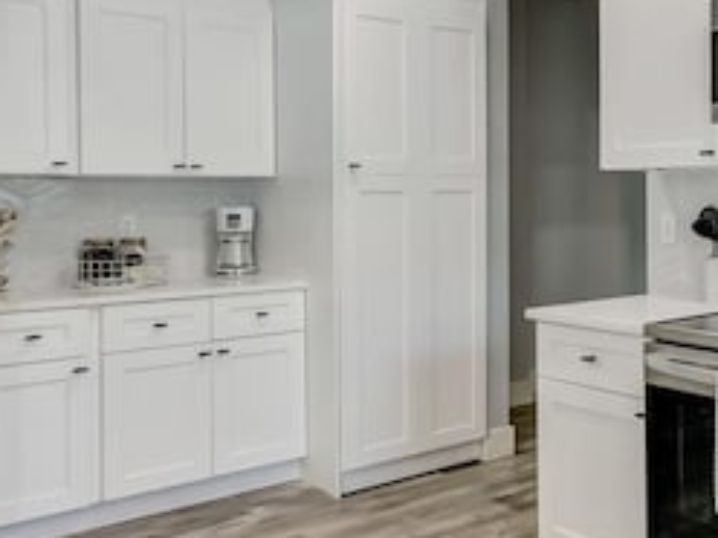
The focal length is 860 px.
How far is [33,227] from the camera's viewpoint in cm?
434

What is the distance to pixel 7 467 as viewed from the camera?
12.3 feet

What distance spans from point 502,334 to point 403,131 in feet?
3.96

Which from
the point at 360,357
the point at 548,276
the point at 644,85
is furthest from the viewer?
the point at 548,276

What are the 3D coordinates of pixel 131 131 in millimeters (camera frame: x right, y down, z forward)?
(-987, -639, 4180)

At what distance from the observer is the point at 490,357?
14.7ft

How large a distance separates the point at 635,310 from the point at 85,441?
230 cm

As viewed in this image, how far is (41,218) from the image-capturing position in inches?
171

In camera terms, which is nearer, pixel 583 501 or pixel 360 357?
pixel 583 501

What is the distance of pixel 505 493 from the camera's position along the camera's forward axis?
403 centimetres

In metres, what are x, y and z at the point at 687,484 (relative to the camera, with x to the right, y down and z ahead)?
(0.97, 0.64, 2.46)

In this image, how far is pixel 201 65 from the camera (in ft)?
14.1

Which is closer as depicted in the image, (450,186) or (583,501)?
(583,501)

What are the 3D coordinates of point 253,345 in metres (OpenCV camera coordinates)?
(-0.44, 0.34, 4.20)

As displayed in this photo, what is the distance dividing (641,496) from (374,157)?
6.54 feet

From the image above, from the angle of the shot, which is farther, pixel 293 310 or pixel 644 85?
pixel 293 310

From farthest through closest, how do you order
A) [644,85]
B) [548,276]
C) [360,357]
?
[548,276] → [360,357] → [644,85]

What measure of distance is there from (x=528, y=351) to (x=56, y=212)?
2.92 metres

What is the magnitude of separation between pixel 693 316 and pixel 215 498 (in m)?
2.48

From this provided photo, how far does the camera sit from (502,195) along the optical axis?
174 inches

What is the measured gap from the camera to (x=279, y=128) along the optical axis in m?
4.45

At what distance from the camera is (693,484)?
8.00 feet

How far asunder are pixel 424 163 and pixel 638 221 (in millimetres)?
2654
